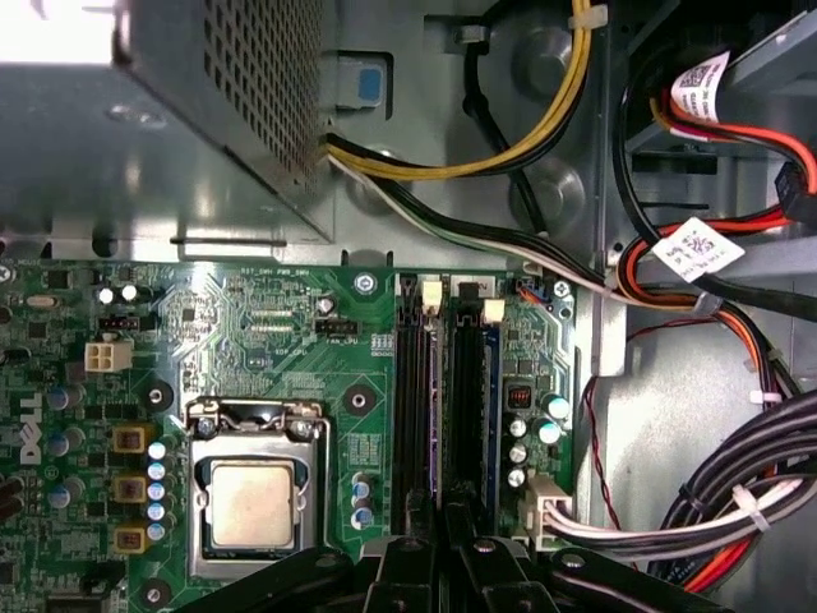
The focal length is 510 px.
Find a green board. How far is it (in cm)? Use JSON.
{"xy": [346, 385], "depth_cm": 19.0}
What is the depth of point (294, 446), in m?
0.185
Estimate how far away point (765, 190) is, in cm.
19.7
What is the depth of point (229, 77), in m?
0.074
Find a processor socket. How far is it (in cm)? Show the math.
Location: (257, 491)
Edges: (250, 461), (250, 549)
Size in the image = 549 − 461 = 88 px
True size ≈ 3.3 cm
Distance from the camera = focal length × true size / size in the image = 510 × 3.3 / 88 = 19.1 cm
